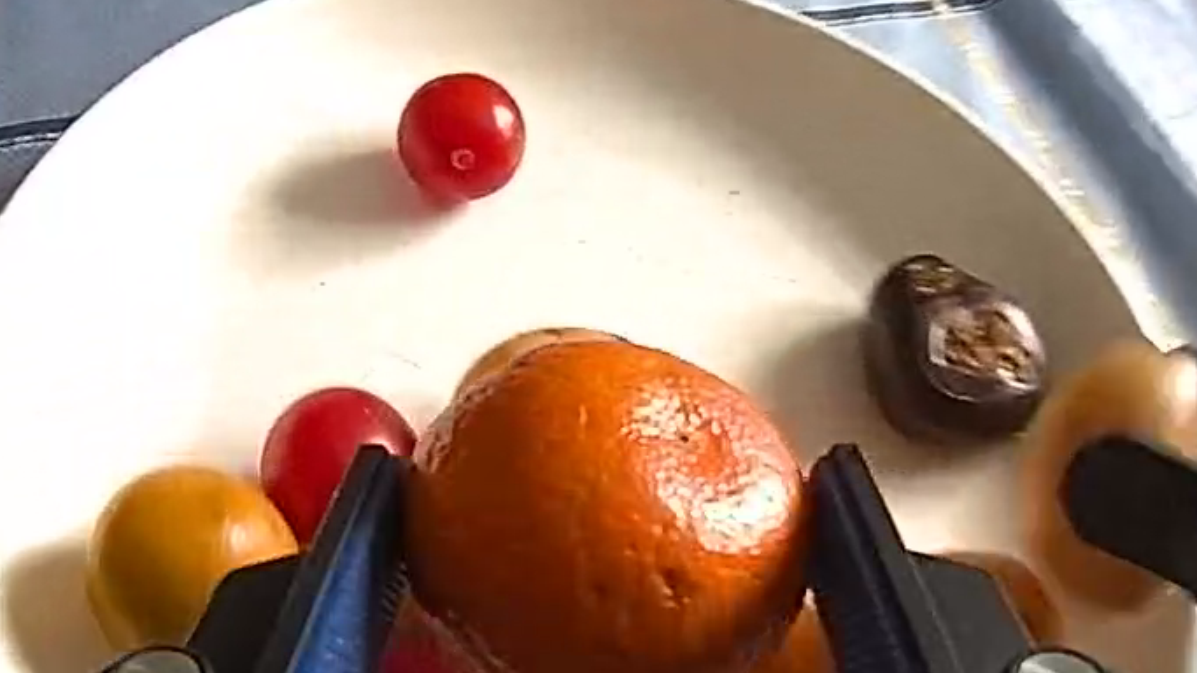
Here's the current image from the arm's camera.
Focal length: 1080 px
> Which is it for the orange mandarin to reach the white plate at 272,212: farther from the camera, or closer to it?
Farther
> Is the 0.04 meters opening of the gripper wide enough for the red cherry tomato at 460,137?
Yes
> the spot where the red cherry tomato at 460,137 is: what camera-relative move (left/right, up/down, forward/back) gets the white plate at 272,212 there?
Right 0.044 meters, then up 0.017 meters, then back 0.001 meters
> Someone wants to drag the white plate at 272,212 to the orange mandarin. Do they drag it right or left in the picture?
Right
> When the red cherry tomato at 460,137 is moved to the orange mandarin, is the motion up or down in the image?
Down
